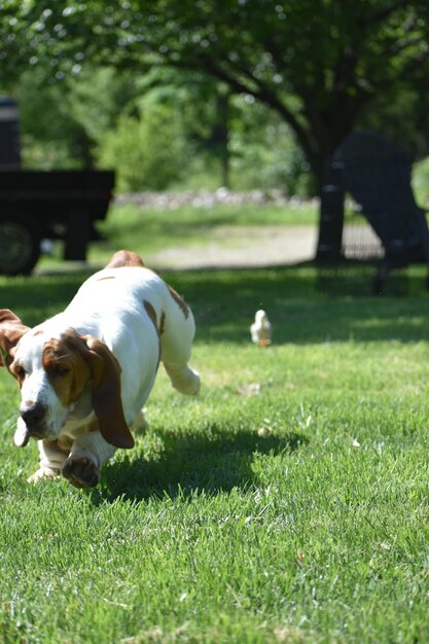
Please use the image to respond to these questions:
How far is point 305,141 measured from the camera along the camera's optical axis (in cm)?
1933

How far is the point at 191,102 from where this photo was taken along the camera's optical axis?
84.6 ft

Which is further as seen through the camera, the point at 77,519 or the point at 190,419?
the point at 190,419

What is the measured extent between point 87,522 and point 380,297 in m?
9.03

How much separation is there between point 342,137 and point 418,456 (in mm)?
14973

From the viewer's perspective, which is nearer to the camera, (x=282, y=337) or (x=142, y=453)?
(x=142, y=453)

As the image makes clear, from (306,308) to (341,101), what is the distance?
27.2ft

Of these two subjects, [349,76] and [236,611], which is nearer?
[236,611]

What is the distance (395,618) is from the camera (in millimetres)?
2865

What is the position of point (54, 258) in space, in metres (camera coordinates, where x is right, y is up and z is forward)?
(-3.88, 1.53, 25.23)

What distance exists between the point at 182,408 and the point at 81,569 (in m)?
2.75

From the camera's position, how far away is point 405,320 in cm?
998

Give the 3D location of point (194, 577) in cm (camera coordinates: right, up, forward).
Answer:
(-6, -79, 323)

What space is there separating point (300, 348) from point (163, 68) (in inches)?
522

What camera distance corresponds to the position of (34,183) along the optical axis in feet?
57.0

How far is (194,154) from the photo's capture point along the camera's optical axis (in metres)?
47.1

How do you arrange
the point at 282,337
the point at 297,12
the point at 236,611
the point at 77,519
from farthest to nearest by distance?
the point at 297,12
the point at 282,337
the point at 77,519
the point at 236,611

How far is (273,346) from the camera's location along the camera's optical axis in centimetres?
869

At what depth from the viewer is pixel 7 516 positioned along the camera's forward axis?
4004 mm

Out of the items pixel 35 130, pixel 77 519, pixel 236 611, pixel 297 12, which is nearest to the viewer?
pixel 236 611

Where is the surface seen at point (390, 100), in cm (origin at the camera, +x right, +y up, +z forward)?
(519, 654, 3077)

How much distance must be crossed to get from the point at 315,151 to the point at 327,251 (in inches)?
271

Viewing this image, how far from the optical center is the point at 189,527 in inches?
148
